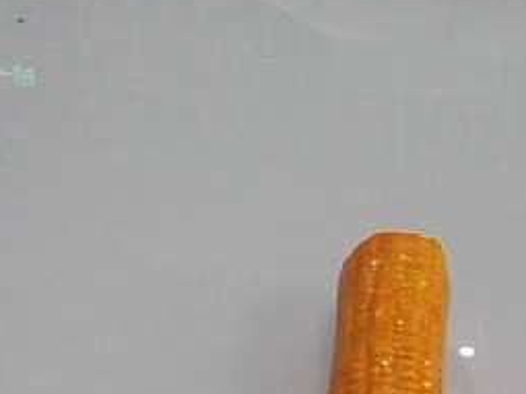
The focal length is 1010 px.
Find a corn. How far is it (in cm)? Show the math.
Position in the image: (390, 364)
Opposite edges: (333, 368), (444, 374)
Size in pixels = sqrt((444 - 333)^2 + (374 - 368)^2) = 111 px
Actual size: about 3.8 cm
Distance from the camera = focal length * actual size / size in pixels = 1010 * 3.8 / 111 = 34.6 cm
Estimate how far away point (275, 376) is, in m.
0.395
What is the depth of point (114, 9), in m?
0.756
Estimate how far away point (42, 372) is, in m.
0.391
